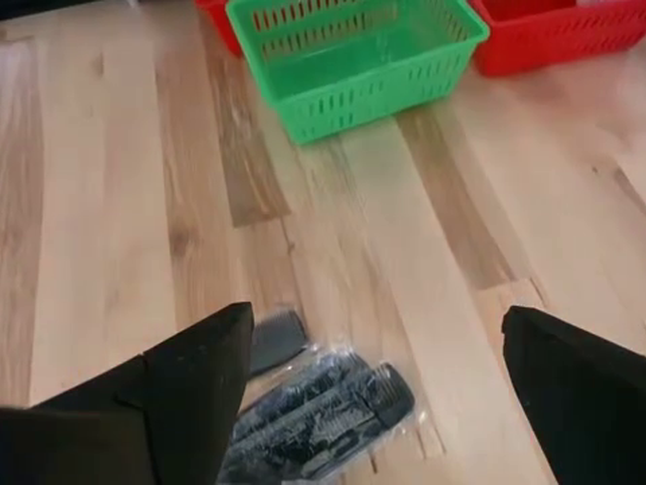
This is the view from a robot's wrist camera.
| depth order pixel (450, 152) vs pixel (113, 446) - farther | pixel (450, 152) |
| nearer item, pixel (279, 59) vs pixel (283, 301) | pixel (283, 301) |
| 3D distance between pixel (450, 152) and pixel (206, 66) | 21.5 cm |
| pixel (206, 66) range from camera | 37.0 cm |
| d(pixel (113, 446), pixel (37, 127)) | 38.1 cm |
